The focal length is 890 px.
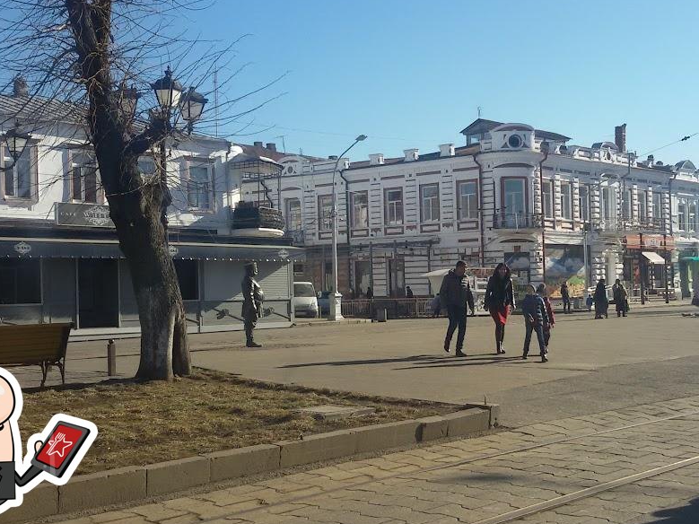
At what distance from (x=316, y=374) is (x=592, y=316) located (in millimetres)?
26750

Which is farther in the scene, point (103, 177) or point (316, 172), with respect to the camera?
point (316, 172)

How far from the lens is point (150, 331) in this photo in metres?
12.5

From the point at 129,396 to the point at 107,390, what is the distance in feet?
2.04

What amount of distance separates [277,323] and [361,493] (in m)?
27.1

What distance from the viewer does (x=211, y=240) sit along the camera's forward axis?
3317 centimetres

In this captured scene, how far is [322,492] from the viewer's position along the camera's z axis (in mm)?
7398

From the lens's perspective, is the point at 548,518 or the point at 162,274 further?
the point at 162,274

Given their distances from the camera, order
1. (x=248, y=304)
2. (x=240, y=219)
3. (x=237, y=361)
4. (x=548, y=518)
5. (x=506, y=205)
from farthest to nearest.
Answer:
(x=506, y=205)
(x=240, y=219)
(x=248, y=304)
(x=237, y=361)
(x=548, y=518)

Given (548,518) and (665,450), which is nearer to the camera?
(548,518)

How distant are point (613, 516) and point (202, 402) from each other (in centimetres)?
572

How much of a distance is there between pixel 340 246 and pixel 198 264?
24.1m

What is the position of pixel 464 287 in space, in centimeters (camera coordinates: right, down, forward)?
(222, 49, 1711)

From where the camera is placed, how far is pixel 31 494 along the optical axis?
255 inches

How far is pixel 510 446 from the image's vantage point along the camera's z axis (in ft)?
30.1

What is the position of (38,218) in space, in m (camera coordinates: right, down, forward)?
(-10.06, -1.40, 29.86)

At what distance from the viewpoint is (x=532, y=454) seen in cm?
874

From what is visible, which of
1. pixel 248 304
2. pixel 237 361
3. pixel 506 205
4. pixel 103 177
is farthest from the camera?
pixel 506 205

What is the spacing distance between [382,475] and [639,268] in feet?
175

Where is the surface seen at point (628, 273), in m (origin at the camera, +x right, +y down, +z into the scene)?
(18.28, 0.73, 57.28)

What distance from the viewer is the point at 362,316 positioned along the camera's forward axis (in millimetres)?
42919

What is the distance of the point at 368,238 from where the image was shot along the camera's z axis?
182 ft

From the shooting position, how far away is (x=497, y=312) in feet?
56.9
